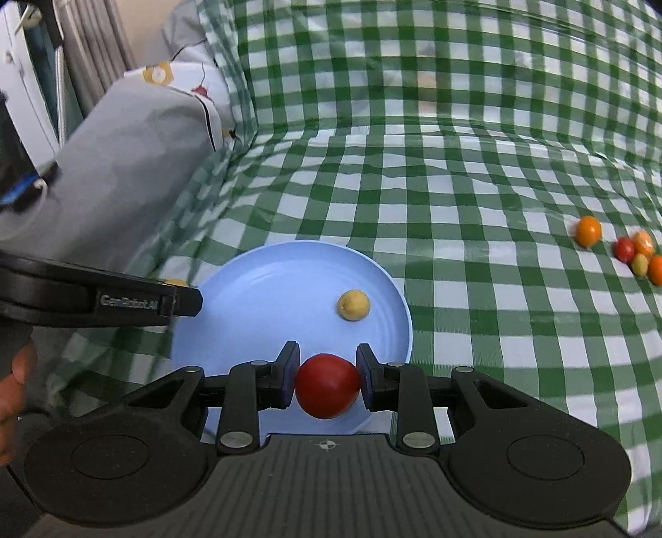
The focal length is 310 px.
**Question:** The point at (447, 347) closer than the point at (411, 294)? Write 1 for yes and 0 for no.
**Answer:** 1

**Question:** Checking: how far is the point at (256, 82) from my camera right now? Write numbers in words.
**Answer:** Forty-eight centimetres.

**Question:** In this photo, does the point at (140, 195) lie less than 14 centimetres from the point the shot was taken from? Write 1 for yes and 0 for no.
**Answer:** 0

